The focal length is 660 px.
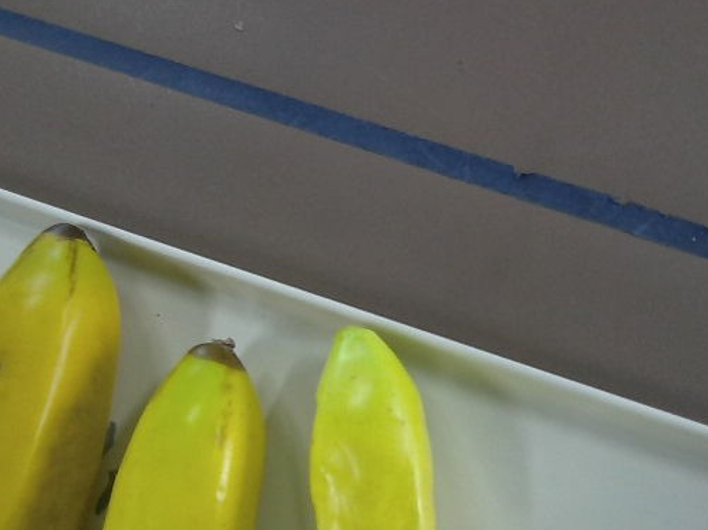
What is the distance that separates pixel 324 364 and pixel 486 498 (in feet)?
0.203

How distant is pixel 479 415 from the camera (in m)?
0.194

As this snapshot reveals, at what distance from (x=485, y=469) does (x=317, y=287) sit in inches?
2.95

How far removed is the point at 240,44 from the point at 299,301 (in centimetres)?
9.4

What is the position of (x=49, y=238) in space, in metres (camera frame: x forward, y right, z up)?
(0.198, -0.089, 0.008)

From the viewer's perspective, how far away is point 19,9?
248 mm

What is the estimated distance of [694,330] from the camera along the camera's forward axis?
0.626 ft

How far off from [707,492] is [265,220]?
0.506ft

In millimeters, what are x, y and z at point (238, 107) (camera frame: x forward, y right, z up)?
(227, -39, 54)

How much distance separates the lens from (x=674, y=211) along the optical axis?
0.199 meters

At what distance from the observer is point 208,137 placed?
0.227m

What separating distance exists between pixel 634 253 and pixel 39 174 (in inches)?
7.82

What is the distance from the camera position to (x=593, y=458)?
18.6cm

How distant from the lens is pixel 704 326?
0.191m

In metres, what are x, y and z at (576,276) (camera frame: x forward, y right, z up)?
(0.199, 0.068, -0.003)

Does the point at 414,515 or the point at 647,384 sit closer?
the point at 414,515

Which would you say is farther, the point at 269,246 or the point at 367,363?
the point at 269,246

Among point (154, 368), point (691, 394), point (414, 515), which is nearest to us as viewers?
point (414, 515)

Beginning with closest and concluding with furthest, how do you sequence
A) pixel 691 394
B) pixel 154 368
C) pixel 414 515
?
pixel 414 515 < pixel 691 394 < pixel 154 368

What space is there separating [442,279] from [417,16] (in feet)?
0.299

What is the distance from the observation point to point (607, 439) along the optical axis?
186 millimetres

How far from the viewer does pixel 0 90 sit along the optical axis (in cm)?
24.2

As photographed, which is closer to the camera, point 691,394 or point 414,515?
point 414,515
